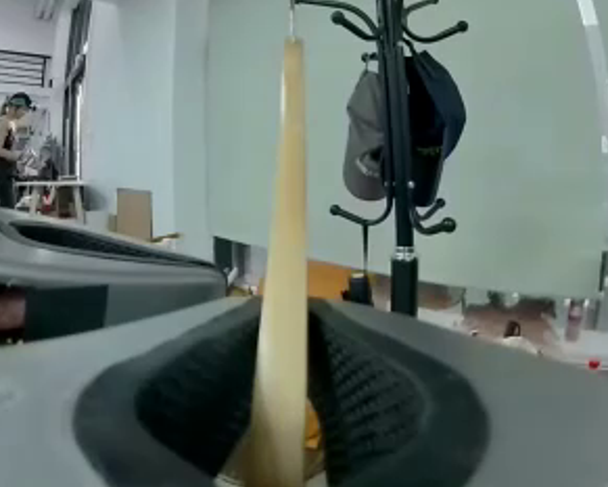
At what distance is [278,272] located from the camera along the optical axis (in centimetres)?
10.7

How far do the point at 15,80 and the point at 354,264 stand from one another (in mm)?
7764

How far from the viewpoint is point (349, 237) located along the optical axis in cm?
117.3

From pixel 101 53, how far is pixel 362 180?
3.119 metres

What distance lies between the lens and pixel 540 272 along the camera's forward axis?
0.795 m

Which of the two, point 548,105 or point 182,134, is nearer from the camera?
point 548,105

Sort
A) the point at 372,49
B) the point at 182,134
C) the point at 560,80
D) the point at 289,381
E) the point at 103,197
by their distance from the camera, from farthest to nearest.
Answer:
the point at 103,197 > the point at 182,134 > the point at 372,49 > the point at 560,80 > the point at 289,381

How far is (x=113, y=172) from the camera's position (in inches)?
89.46

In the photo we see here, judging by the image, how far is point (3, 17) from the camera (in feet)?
12.013

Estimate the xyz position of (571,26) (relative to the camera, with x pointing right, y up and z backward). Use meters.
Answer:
(0.729, 0.503, -0.557)

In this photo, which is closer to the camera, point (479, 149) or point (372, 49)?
point (479, 149)

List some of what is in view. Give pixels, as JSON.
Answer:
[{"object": "wooden hanger", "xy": [285, 218]}]

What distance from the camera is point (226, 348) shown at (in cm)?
9.2

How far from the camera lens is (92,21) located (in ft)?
8.262

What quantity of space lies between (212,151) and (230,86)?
1.246ft

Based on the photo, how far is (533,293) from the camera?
2.686ft

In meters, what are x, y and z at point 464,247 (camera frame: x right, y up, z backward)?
(0.478, -0.031, -0.919)
